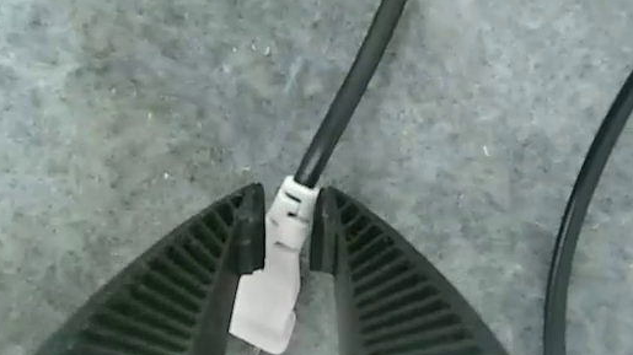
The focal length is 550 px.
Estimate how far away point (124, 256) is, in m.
0.142
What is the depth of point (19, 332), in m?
0.145
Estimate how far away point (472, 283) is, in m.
0.135
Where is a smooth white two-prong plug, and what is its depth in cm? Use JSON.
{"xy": [263, 315], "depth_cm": 12.9}
